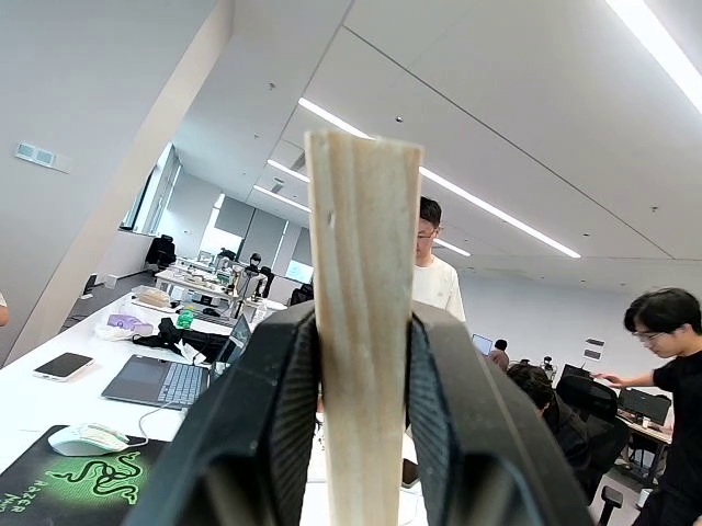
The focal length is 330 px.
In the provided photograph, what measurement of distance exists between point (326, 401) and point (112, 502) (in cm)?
64.5

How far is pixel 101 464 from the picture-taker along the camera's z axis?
0.590m

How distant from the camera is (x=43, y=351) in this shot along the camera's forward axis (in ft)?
3.049

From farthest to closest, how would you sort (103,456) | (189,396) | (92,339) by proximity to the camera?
(92,339), (189,396), (103,456)

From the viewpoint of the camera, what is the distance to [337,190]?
0.075 m

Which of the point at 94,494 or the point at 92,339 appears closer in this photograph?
the point at 94,494

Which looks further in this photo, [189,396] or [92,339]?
[92,339]

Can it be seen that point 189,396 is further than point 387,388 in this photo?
Yes

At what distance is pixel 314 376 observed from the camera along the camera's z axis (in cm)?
8.3

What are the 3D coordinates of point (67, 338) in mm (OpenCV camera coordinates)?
(-938, 163, 1070)

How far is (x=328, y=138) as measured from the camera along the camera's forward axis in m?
0.073

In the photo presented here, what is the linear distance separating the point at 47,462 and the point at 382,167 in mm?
774

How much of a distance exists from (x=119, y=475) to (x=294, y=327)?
71.8cm

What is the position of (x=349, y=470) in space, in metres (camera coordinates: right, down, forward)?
(-0.003, 0.052, 0.095)

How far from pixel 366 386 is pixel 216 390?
3.8cm

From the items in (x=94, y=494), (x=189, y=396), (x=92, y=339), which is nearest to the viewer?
(x=94, y=494)

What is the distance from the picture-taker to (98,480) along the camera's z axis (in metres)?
0.550

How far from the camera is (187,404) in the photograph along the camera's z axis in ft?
2.910

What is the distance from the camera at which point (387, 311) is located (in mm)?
81

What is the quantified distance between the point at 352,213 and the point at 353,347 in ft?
0.110

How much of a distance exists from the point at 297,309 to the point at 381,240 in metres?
0.030

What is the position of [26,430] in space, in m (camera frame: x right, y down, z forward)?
(-0.612, 0.263, 0.603)

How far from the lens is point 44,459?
550mm
